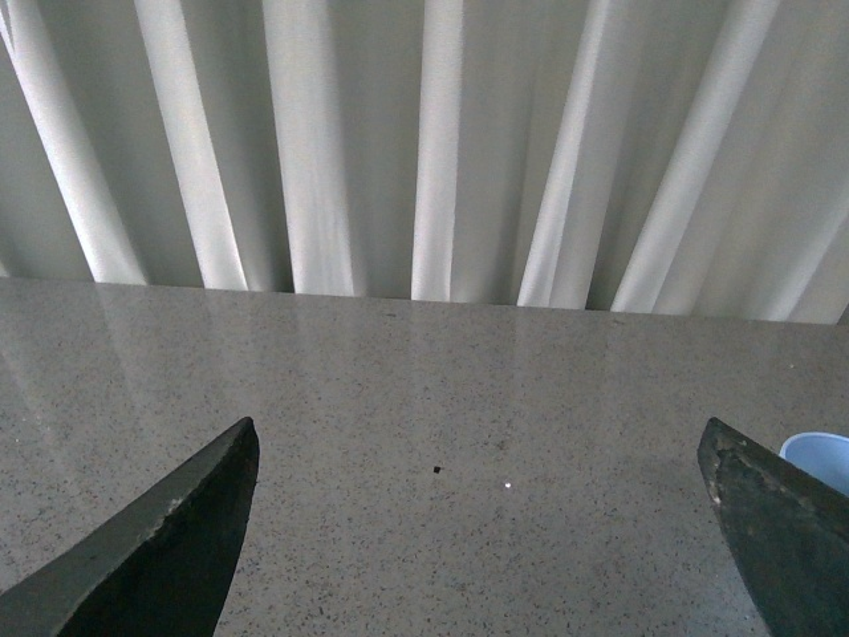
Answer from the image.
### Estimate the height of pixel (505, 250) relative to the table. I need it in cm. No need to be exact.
6

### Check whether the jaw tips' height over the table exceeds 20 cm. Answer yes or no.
Yes

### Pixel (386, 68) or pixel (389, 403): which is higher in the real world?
pixel (386, 68)

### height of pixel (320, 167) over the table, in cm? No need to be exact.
17

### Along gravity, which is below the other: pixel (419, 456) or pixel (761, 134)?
pixel (419, 456)

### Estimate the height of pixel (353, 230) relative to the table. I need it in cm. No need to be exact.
9

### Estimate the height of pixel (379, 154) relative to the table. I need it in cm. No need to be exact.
18

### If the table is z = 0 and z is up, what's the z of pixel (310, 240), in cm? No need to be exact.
8

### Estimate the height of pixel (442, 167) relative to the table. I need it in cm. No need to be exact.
18

